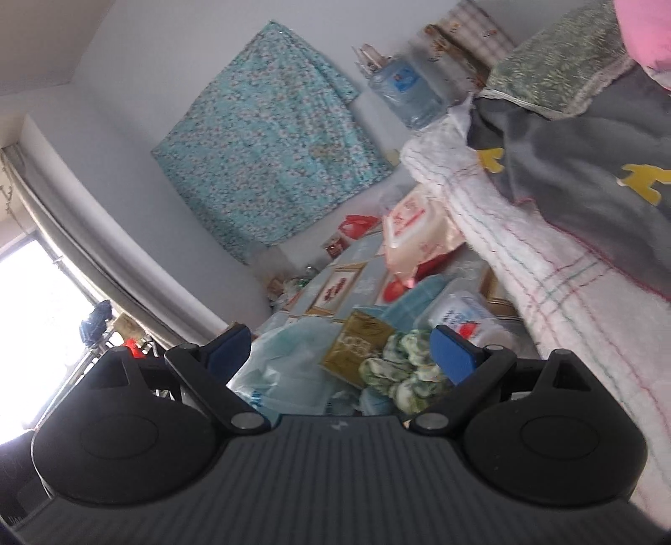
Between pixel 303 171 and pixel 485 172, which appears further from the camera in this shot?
pixel 303 171

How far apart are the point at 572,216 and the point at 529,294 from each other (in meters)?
0.084

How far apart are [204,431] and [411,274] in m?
0.377

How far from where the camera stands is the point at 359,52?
143.0 centimetres

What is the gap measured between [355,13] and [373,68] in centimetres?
42.4

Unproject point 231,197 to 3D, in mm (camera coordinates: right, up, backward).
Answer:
(-713, 385, -1988)

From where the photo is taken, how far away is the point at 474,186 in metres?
0.351

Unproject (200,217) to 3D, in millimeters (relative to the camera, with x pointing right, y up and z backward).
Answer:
(-976, 269, -2062)

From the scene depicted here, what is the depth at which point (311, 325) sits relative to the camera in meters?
0.366

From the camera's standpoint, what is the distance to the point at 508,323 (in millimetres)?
255

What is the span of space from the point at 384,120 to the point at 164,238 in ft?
4.982

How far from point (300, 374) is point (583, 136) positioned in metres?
0.413

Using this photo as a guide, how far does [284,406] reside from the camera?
0.294 m

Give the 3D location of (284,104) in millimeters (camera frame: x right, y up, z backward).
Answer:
(-325, 909, -1724)

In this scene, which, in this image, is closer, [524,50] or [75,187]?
[524,50]

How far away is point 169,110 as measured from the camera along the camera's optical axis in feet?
5.683

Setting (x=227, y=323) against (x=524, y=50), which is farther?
(x=227, y=323)

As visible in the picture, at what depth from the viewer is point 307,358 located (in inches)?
12.89

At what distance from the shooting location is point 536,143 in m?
0.282

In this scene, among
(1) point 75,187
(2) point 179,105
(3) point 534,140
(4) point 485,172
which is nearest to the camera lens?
(3) point 534,140

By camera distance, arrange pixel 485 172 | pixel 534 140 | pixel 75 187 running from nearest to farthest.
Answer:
pixel 534 140, pixel 485 172, pixel 75 187

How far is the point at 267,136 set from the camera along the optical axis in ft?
5.962

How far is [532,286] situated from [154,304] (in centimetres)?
190.2
